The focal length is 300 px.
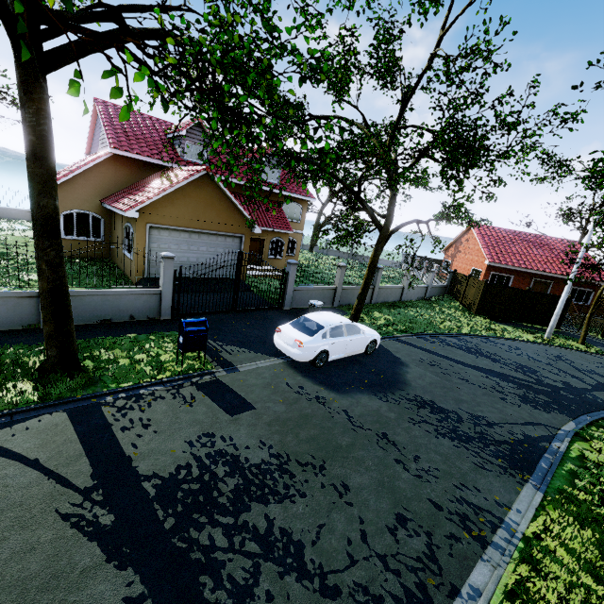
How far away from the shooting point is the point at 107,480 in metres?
4.89

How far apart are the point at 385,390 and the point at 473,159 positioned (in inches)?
422

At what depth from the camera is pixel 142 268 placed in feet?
47.4

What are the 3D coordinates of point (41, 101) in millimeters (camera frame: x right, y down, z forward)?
(-4627, -3556, 5355)

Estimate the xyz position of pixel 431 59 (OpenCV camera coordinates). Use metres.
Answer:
(4.97, -9.27, 11.56)

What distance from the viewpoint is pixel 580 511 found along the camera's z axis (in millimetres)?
5906

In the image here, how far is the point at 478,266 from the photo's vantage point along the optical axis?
91.9 feet

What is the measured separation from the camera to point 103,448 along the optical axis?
548cm

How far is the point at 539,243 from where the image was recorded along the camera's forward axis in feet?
94.0

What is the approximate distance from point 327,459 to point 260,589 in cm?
260

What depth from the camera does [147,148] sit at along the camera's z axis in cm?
1827

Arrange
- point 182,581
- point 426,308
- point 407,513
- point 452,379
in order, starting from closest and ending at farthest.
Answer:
point 182,581 < point 407,513 < point 452,379 < point 426,308

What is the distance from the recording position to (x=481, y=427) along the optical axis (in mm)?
8297

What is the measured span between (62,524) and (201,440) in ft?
7.61

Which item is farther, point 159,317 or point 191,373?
point 159,317

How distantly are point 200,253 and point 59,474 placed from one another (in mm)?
12625

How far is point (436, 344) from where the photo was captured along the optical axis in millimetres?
14430

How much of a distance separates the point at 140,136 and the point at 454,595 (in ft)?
78.2

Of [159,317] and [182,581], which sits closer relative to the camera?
[182,581]

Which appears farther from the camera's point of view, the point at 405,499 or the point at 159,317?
the point at 159,317

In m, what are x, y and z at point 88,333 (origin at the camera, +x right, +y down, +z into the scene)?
(-6.59, 0.97, 9.30)

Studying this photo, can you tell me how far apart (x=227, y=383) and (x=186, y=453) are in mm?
2604

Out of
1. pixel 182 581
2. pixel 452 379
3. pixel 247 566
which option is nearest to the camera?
pixel 182 581
